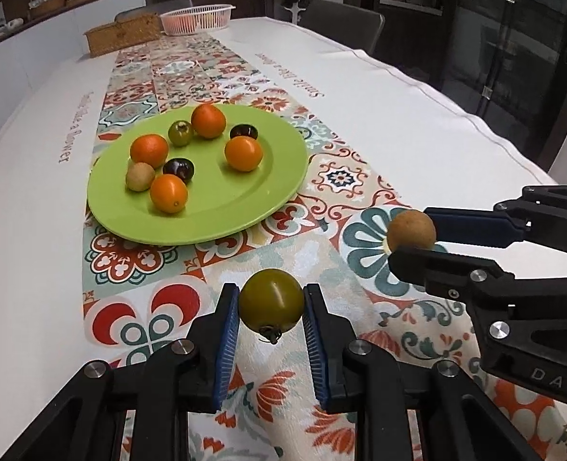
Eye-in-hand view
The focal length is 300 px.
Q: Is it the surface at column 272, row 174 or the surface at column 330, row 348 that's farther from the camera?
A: surface at column 272, row 174
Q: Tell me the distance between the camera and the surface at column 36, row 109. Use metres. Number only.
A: 0.442
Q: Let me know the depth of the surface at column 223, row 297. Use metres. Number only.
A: 0.108
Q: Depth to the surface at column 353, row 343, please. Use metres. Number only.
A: 0.081
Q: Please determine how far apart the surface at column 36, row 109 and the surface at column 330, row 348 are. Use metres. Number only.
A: 0.733
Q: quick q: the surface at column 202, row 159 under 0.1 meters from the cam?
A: no
